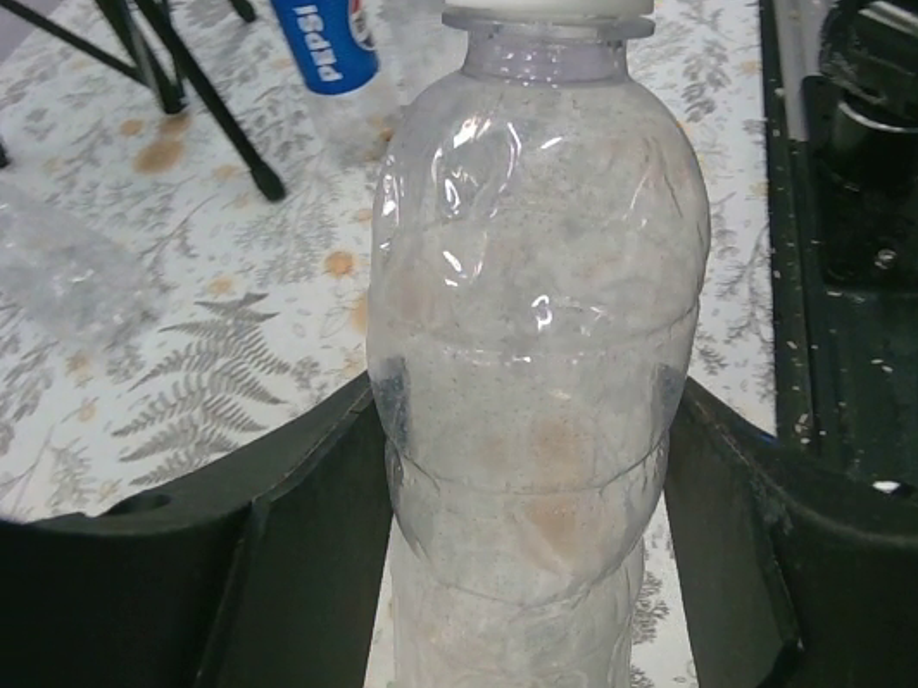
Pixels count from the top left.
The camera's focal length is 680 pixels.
If detections are sorted by top-left-origin y in ascending order, which comes first, the blue label at pixel (323, 21) or the bottle at pixel (542, 219)? -> the blue label
Suppose a straight sweep across the picture passes the blue label at pixel (323, 21) and then the bottle at pixel (542, 219). Does it end on the left or right side? -> right
By the rule that equal-sized things look smaller with distance, which of two equal-sized objects at these positions would seem smallest, the blue label at pixel (323, 21) or the bottle at pixel (542, 219)? -> the blue label
Counting the bottle at pixel (542, 219) and the blue label at pixel (323, 21), how many lie further right in the image than the blue label at pixel (323, 21): none or one? -> one
